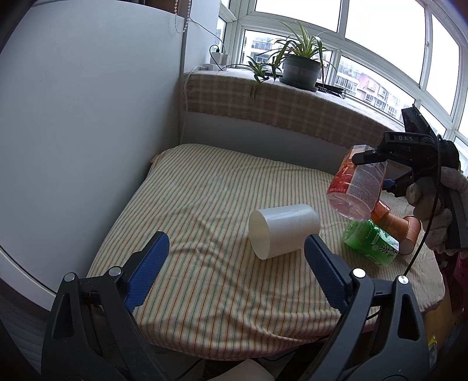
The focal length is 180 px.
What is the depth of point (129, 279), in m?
0.06
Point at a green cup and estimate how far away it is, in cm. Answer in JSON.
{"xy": [371, 243], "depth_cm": 24.1}
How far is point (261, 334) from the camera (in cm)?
16.7
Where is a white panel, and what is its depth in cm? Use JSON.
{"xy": [88, 132], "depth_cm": 22.1}
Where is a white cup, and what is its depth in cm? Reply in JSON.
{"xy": [284, 230], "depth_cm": 22.7}
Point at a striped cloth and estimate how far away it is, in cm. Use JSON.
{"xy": [205, 205], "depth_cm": 32.9}
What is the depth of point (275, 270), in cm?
24.7
